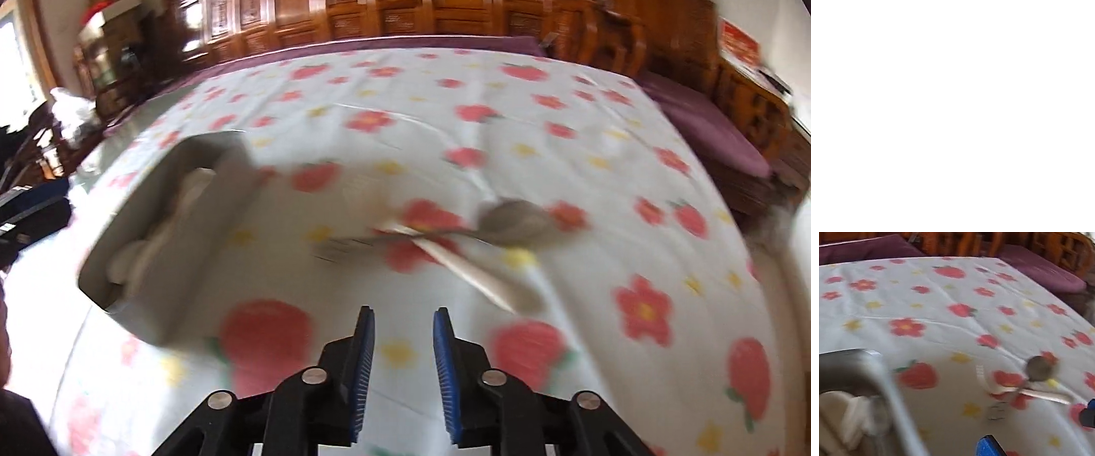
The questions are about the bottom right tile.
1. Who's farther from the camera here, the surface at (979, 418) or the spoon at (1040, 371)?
the spoon at (1040, 371)
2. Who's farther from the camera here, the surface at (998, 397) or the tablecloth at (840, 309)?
the tablecloth at (840, 309)
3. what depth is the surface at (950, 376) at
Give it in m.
approx. 0.339 m
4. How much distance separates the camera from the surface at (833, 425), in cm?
approx. 21.5 cm
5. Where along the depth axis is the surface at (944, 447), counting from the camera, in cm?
approx. 25.3 cm
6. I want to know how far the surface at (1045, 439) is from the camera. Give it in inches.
approx. 11.5 in
